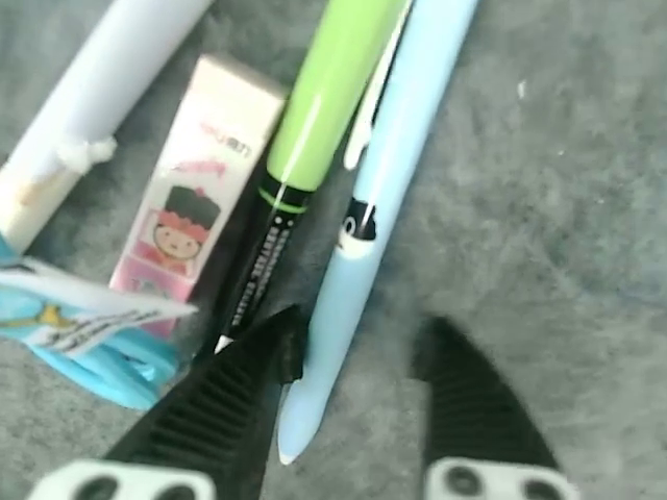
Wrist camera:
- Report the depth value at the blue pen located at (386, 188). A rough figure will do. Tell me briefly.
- I'd say 0.10 metres.
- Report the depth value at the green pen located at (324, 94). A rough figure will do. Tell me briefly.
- I'd say 0.09 metres.
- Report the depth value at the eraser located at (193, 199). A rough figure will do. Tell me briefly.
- I'd say 0.09 metres.
